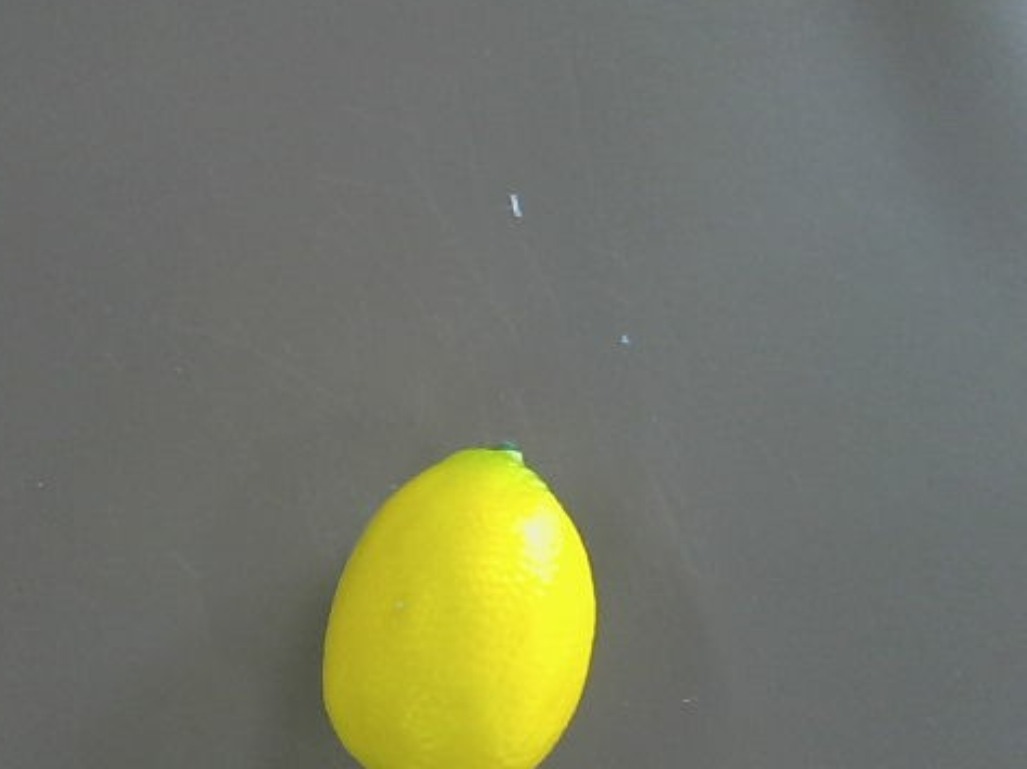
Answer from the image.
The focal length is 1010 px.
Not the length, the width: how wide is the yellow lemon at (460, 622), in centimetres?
7.5 cm
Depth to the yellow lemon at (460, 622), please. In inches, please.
9.0 in
